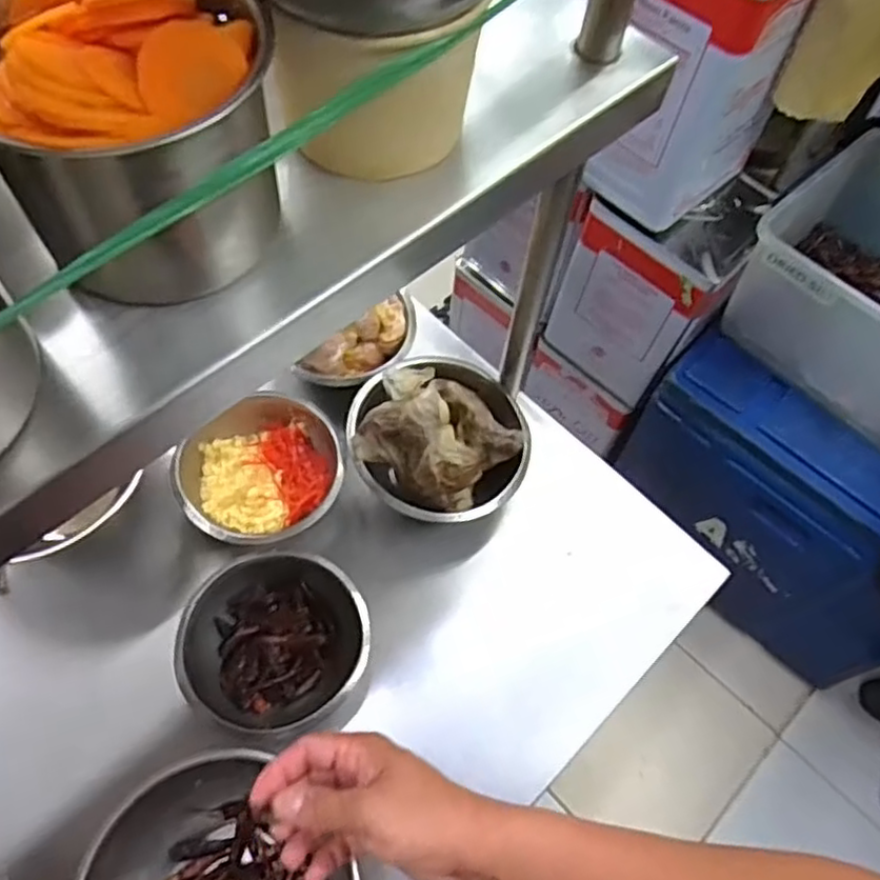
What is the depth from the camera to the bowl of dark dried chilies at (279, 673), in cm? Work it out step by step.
Opposite edges: (173, 646), (370, 646)
Physical size parallel to the image plane ≈ 17.1 cm
Apparent size = 370 - 173 = 197 px
Focal length ≈ 720 px
Distance = focal length × physical size / apparent size = 720 × 17.1 / 197 = 62.5 cm
